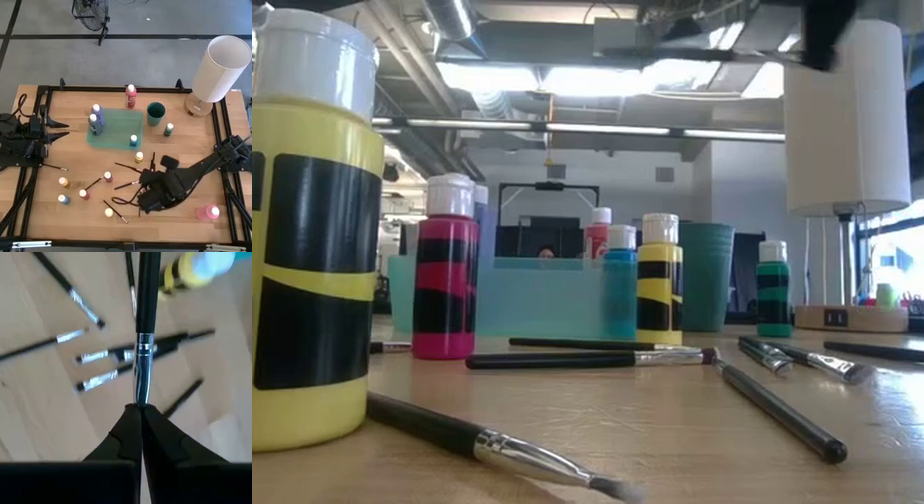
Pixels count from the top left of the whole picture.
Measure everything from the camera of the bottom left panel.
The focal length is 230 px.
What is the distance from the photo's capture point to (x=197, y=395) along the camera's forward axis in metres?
0.302

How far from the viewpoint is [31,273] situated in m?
0.229

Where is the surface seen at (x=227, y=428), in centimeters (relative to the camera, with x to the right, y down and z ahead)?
(14.2, 7.1, 32.3)

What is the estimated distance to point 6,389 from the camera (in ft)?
0.777

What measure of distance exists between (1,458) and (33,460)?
0.109 ft

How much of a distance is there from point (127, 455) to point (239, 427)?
31.7 cm

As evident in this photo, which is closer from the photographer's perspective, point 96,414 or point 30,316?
point 30,316

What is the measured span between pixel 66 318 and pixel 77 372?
6.0cm

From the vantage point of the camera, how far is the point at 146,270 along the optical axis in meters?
0.092

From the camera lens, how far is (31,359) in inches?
9.43

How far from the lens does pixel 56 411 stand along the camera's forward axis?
0.835 ft

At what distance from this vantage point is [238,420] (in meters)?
0.327

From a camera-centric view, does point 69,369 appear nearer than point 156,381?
Yes

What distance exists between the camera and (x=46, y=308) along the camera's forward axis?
23.7 cm

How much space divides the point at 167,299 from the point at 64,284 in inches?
4.75

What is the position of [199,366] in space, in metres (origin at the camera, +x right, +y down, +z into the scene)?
(0.095, -0.015, 0.297)

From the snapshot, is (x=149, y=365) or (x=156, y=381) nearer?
(x=149, y=365)
